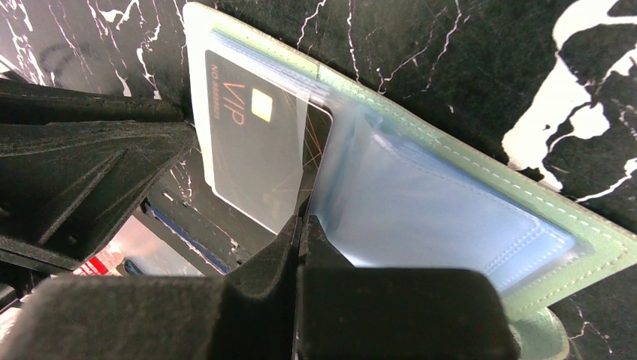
camera range to pixel (x=85, y=323) (millimeters) = 30
pixel (x=330, y=50) depth (millimeters) = 103
pixel (x=609, y=70) depth value (millimeters) = 67
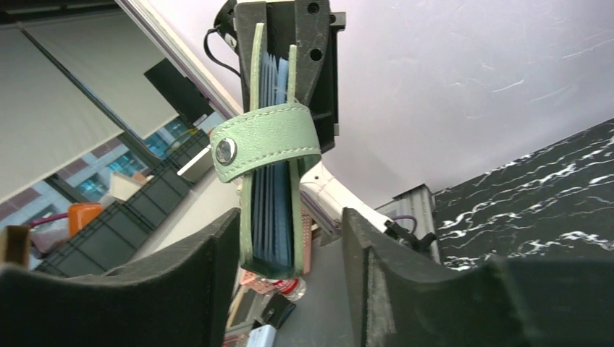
camera range to pixel (x=36, y=44) (millimeters) = 2680
pixel (x=29, y=32) depth (millimeters) = 2686
pixel (x=477, y=133) depth value (millimeters) = 729
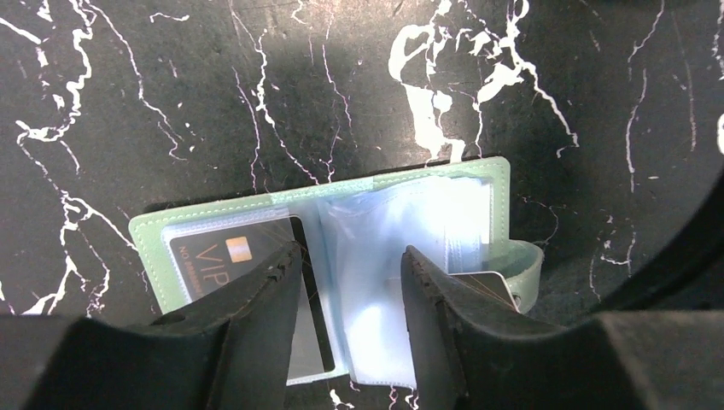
camera range to pixel (x=540, y=44) (millimeters) = 141
pixel (x=259, y=34) depth (millimeters) = 132
pixel (x=320, y=170) depth value (millimeters) = 153
